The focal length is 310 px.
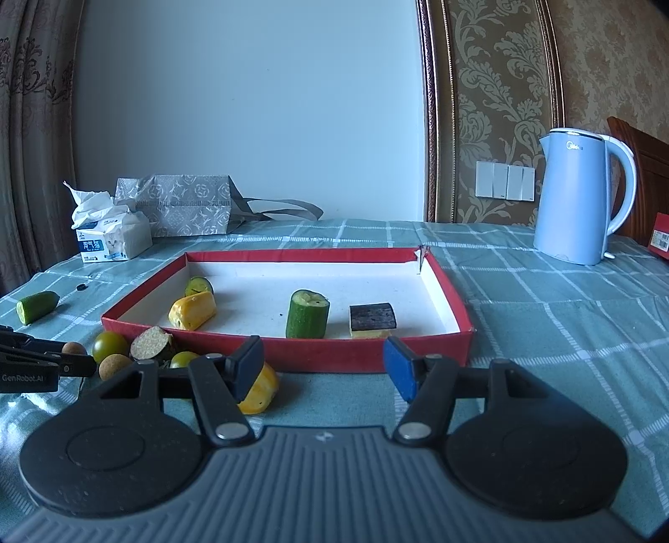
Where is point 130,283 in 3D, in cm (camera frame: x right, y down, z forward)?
(-27.6, 2.5, 38.7)

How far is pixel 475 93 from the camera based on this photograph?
615 mm

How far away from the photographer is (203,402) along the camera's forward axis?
6.5 cm

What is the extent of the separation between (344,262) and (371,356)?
192 millimetres

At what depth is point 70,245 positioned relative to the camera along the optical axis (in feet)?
2.893

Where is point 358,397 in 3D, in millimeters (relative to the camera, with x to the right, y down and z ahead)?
(24, 90, 198)

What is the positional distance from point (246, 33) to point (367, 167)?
540mm

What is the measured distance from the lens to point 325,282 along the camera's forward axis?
1.210 feet

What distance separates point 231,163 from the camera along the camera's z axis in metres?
0.841

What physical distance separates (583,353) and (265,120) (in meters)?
0.856

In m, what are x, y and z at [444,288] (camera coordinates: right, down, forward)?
(0.119, 0.022, 0.289)

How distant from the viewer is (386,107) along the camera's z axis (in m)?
0.728

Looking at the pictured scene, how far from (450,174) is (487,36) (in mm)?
408

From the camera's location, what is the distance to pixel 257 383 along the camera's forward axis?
0.610ft

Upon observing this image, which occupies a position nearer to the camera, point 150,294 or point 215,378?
point 215,378

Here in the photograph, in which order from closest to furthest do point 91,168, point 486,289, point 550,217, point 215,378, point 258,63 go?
point 215,378 → point 486,289 → point 550,217 → point 258,63 → point 91,168

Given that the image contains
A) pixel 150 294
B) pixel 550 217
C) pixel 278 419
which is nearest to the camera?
pixel 278 419

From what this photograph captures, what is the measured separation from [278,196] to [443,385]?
824mm

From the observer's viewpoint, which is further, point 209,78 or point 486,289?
point 209,78

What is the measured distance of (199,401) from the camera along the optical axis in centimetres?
6.5

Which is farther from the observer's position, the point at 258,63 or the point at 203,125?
the point at 203,125

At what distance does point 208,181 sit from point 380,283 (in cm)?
40.0

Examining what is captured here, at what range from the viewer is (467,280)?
14.57 inches
